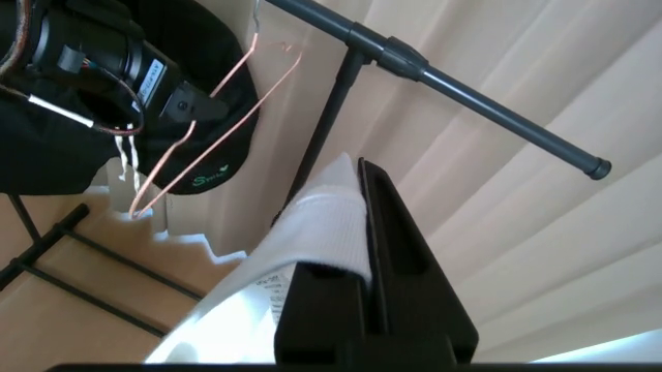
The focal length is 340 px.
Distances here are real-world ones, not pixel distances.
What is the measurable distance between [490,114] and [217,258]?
126.7 cm

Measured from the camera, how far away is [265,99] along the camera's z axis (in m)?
0.797

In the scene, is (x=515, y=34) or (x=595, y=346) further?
(x=595, y=346)

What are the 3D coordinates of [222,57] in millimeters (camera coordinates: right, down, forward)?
(-186, -226, 578)

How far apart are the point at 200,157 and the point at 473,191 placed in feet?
2.021

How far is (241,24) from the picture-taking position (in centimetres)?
66.1

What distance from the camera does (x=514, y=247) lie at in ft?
2.796

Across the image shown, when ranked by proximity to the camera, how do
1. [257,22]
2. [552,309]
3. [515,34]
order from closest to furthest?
[515,34]
[257,22]
[552,309]

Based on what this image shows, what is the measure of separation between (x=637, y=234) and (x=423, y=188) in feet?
1.464

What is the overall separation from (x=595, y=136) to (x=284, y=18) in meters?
0.613

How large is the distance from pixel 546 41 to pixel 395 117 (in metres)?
0.292

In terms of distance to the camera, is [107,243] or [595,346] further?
[107,243]

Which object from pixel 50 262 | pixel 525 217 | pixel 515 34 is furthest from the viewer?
pixel 50 262

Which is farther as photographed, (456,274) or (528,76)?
(456,274)

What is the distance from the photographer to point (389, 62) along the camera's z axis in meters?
0.344

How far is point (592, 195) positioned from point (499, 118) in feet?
1.601

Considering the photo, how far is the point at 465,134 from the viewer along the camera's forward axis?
0.685 m

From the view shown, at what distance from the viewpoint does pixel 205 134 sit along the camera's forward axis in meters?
0.673

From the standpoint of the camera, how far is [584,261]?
31.54 inches

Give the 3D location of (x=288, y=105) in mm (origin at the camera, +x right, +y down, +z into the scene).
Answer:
(-103, -201, 827)

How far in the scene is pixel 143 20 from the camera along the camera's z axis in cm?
47.7

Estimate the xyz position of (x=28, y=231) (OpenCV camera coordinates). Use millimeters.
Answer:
(-984, 145, 1078)

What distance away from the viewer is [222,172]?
0.800 m
